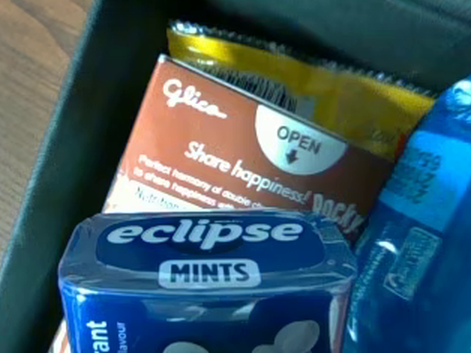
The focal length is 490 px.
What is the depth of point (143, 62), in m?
0.144
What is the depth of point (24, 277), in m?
0.131
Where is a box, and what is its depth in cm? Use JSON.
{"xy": [410, 12], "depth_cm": 10.1}
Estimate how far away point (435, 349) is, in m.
0.090
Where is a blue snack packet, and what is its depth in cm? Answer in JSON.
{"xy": [207, 290], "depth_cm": 6.5}
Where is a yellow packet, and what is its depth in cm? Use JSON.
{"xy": [371, 108], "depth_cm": 14.5}
